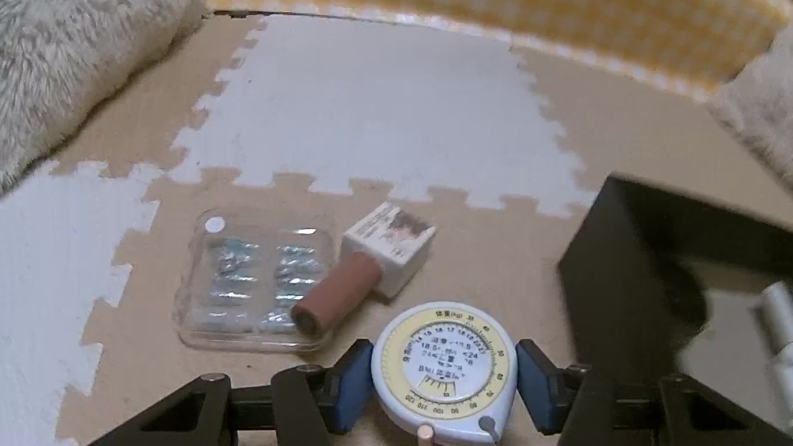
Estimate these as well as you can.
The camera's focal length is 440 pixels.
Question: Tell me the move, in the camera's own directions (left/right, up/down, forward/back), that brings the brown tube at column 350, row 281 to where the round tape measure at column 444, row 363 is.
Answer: right: 0.038 m / down: 0.025 m / back: 0.031 m

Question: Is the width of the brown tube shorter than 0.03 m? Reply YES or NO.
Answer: YES

